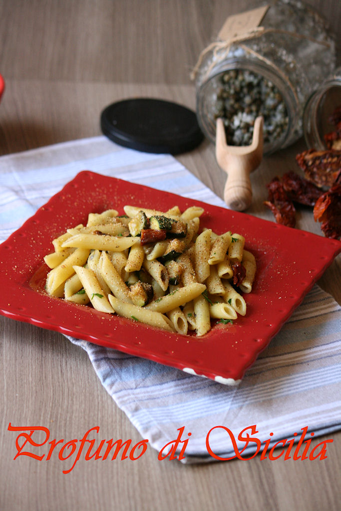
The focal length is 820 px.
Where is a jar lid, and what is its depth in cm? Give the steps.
Pixel: (152, 126)
Opposite edges: (101, 118), (201, 133)
Size in the image = sqrt((201 - 101)^2 + (133 - 118)^2) = 101 px
Physical size ≈ 10.0 cm
Distance from the camera = focal length * physical size / size in the image = 820 * 10.0 / 101 = 81.2 cm
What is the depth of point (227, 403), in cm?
52.6
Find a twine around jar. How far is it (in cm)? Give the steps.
Pixel: (241, 39)
Opposite edges: (198, 58), (328, 43)
Size in the image = sqrt((328 - 198)^2 + (58 - 43)^2) = 131 px
Physical size ≈ 11.7 cm
Distance from the camera = focal length * physical size / size in the image = 820 * 11.7 / 131 = 73.2 cm
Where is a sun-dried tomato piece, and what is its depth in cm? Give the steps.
Pixel: (280, 204)
Opposite edges: (271, 181), (289, 226)
Size in the image = sqrt((289 - 271)^2 + (226 - 181)^2) = 48 px
Physical size ≈ 4.2 cm
Distance from the camera = focal length * physical size / size in the image = 820 * 4.2 / 48 = 71.8 cm
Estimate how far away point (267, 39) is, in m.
0.733
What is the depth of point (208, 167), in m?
0.772
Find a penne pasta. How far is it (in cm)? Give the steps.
Pixel: (153, 268)
Opposite edges: (45, 255), (252, 280)
Size in the image = sqrt((252 - 45)^2 + (280 - 255)^2) = 209 px
Physical size ≈ 14.6 cm
Distance from the camera = focal length * physical size / size in the image = 820 * 14.6 / 209 = 57.3 cm
